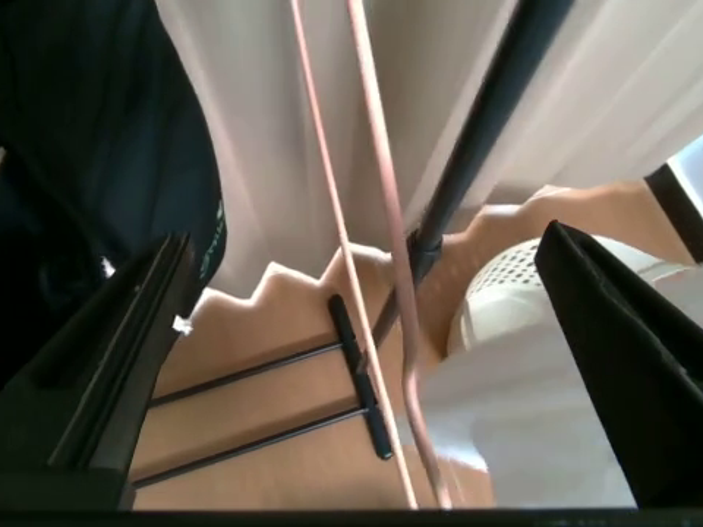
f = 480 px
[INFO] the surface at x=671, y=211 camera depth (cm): 135.8
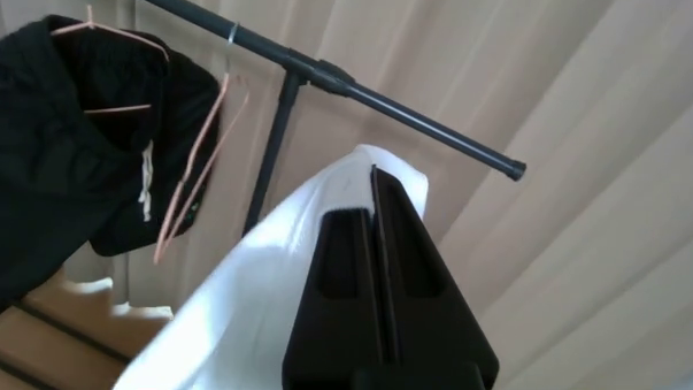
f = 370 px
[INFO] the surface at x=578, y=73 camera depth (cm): 60.0
